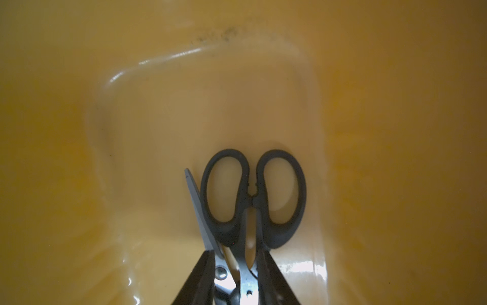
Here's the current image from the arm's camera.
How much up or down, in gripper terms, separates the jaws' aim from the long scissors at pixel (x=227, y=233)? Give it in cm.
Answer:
0.3 cm up
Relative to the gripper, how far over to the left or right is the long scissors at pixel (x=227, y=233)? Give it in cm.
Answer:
0.7 cm to the left
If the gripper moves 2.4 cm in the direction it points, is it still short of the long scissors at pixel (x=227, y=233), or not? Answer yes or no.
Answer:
no
